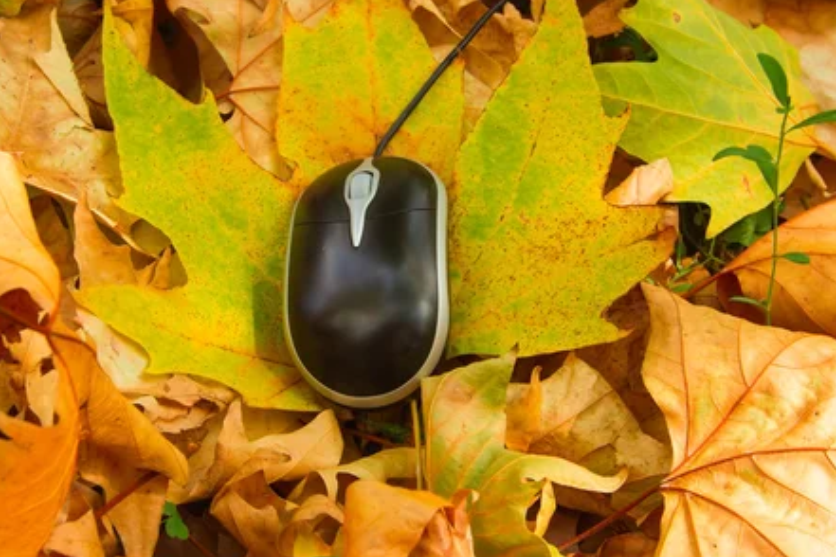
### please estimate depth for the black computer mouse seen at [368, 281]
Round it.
63 cm

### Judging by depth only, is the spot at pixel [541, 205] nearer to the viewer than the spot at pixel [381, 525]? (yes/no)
no

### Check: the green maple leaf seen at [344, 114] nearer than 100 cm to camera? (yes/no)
yes

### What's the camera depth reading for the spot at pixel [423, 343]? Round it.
62 cm

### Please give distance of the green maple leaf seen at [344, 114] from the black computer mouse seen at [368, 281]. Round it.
9 cm

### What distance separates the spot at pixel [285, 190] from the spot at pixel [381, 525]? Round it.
17 cm

